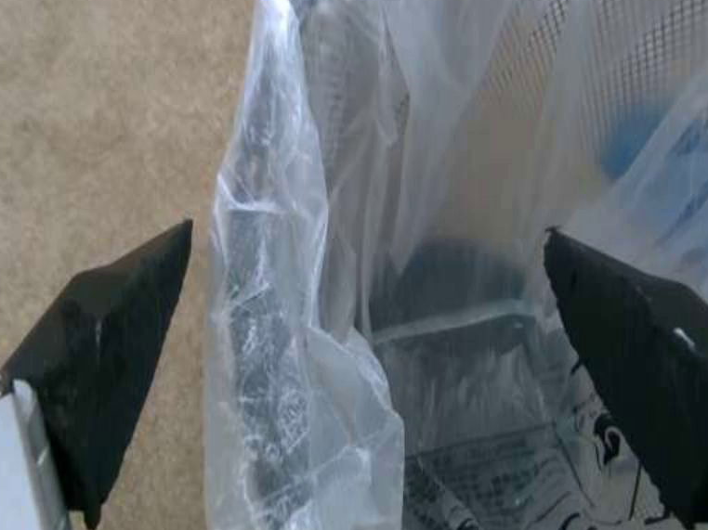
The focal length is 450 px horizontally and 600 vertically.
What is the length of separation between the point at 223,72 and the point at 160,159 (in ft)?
0.283

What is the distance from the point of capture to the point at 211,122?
0.412 metres

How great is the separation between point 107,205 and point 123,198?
0.014m

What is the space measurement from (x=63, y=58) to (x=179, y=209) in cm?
17.5

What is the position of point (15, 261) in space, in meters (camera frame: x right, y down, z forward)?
(-0.290, -0.002, 0.373)

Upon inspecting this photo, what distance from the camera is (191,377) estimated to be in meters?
0.358

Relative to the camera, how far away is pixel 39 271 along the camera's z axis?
372 millimetres

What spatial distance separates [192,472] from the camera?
34.0cm

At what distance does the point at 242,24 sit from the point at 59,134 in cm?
18.8

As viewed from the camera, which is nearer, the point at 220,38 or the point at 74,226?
the point at 74,226

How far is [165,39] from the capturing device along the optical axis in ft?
1.413

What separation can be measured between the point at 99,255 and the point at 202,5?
0.210 m

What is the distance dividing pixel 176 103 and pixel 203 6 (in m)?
0.086

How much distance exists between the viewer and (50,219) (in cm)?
38.3

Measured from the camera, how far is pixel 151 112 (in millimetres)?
412

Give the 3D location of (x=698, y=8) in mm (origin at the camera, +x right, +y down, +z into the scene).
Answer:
(134, -75, 180)

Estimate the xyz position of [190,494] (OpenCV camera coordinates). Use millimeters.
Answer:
(-122, 128, 335)

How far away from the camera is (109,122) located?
40.8cm

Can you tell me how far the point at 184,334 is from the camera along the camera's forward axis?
36.7cm
